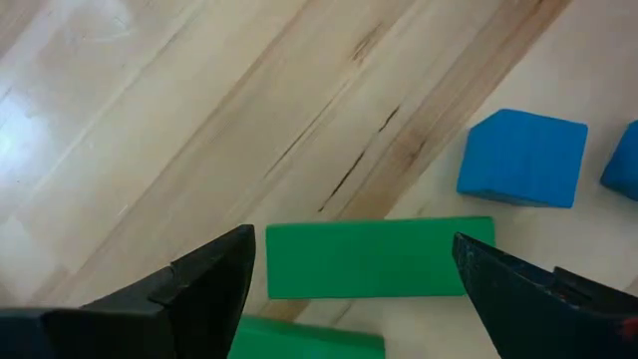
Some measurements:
hey which is nearer the gripper tips, the blue block at 525,146 or the green block at 364,258?
Answer: The green block.
